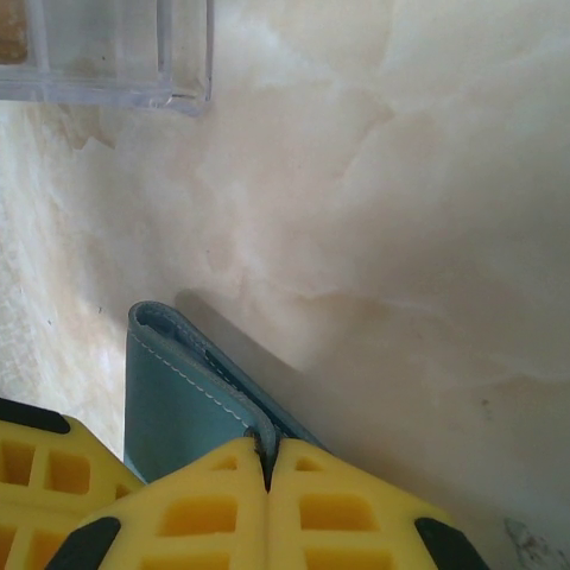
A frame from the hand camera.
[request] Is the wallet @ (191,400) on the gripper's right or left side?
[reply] left
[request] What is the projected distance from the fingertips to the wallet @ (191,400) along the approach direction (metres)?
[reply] approximately 0.017 metres
